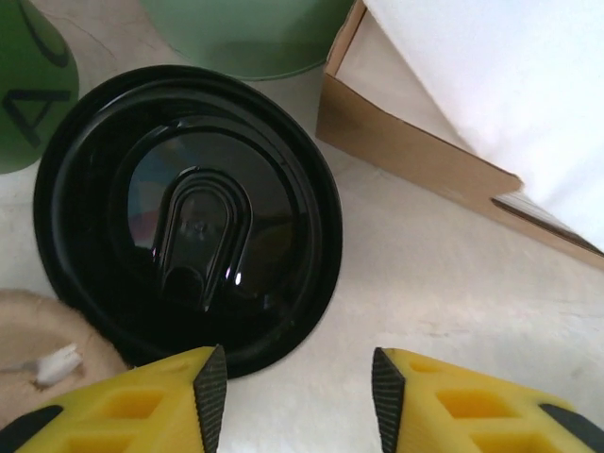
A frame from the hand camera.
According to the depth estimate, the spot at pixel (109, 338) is 4.4 inches from the camera.
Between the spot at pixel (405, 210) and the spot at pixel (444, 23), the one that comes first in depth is the spot at pixel (444, 23).
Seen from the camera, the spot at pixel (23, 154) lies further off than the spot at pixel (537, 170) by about 0.9 inches.
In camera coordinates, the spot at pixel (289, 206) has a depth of 4.6 inches.
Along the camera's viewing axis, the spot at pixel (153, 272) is 4.8 inches out.
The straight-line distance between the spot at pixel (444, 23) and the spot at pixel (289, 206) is 2.6 inches.
